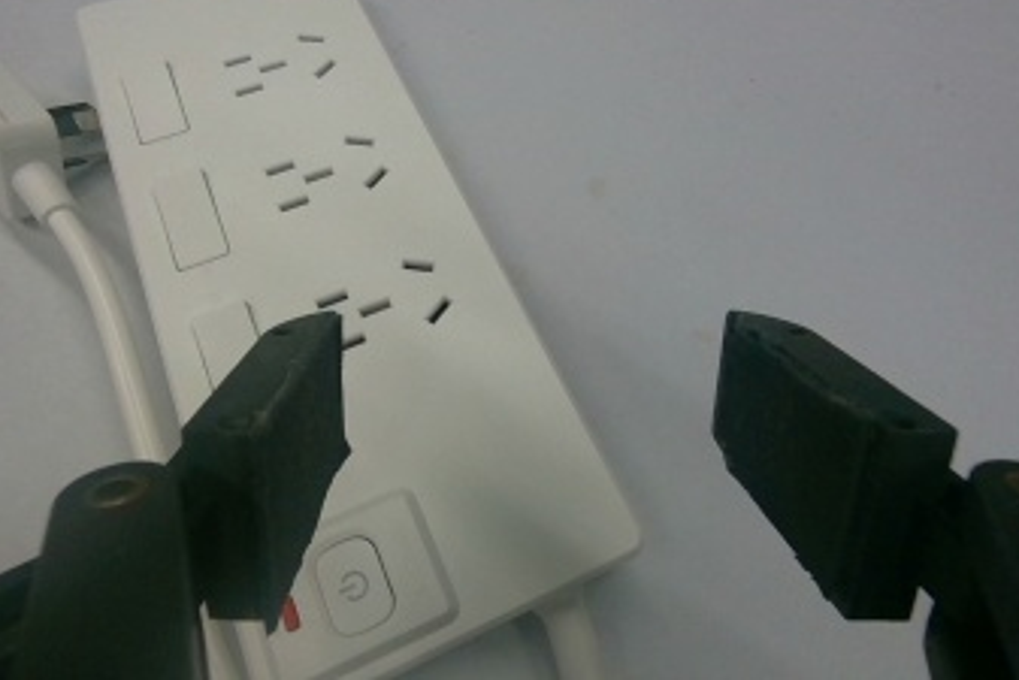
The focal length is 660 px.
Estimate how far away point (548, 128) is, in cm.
22.1
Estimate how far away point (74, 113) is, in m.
0.192
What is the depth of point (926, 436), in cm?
6.5
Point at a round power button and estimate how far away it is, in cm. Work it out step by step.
Position in the image: (352, 587)
Endpoints: (338, 539), (368, 628)
Apparent size = √((368 − 338)² + (628 − 539)²) = 94 px
Real size ≈ 1.9 cm
Distance from the camera = focal length × real size / apparent size = 660 × 1.9 / 94 = 13.3 cm
